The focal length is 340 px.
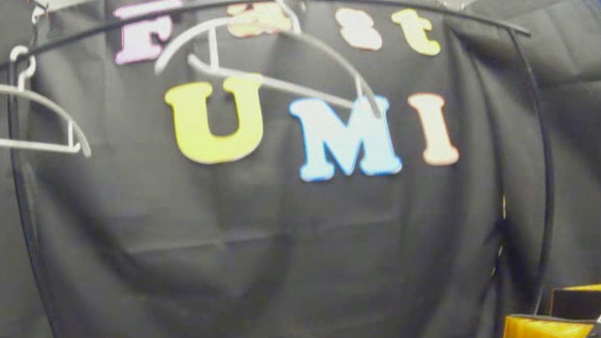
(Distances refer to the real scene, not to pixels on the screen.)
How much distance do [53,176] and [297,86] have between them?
0.958m

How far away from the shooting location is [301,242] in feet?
3.484

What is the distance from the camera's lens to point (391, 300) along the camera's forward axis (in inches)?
44.41

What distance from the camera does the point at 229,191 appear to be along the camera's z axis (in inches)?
41.12

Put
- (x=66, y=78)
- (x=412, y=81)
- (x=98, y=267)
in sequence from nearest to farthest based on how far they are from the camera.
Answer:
(x=98, y=267), (x=66, y=78), (x=412, y=81)

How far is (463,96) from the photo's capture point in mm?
1364

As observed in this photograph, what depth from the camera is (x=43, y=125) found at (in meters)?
0.915

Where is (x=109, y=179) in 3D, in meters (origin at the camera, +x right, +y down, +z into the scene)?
(-0.615, 0.020, 0.949)

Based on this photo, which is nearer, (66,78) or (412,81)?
(66,78)

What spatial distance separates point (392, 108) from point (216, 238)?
2.922ft

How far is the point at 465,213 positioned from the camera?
126.4cm

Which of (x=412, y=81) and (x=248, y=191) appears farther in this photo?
(x=412, y=81)

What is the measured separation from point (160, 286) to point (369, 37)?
1411mm

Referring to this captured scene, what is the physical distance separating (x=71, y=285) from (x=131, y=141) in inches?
23.61

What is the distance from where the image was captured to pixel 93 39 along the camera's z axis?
3.526 feet

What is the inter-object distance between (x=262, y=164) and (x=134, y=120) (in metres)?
0.479

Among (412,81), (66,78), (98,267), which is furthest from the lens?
(412,81)

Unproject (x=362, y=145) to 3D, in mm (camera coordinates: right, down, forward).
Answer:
(236, -105, 1223)

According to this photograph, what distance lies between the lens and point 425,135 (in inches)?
51.28

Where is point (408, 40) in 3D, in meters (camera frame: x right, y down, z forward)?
(0.548, -0.693, 1.408)

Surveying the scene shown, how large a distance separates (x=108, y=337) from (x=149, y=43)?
1.268 meters

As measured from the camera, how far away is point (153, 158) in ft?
3.322

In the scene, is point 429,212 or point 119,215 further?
point 429,212
